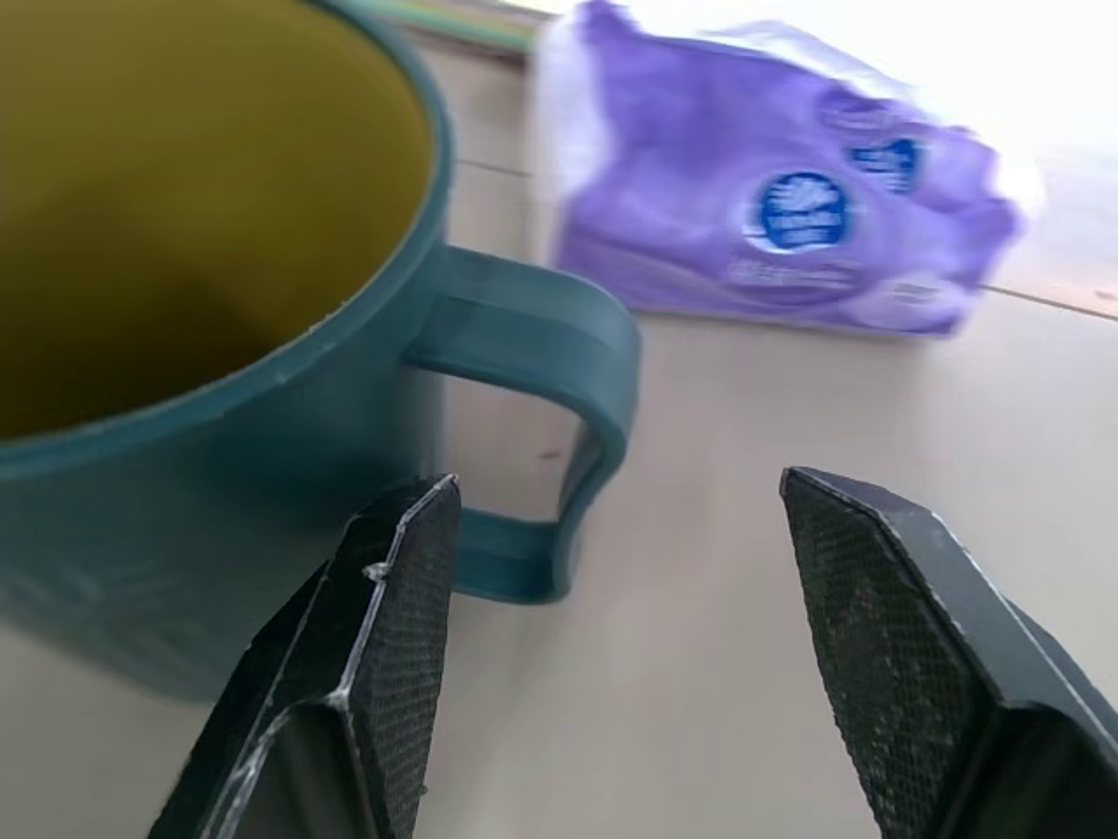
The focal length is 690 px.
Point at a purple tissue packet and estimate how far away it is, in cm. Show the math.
Location: (786, 194)
Edges: (735, 316), (812, 72)
Apparent size = √((812 - 735)² + (316 - 72)²) = 256 px
Physical size ≈ 6.2 cm
Distance from the camera = focal length · physical size / apparent size = 690 · 6.2 / 256 = 16.7 cm
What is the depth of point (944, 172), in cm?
17.4
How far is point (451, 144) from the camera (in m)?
0.08
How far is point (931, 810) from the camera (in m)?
0.06
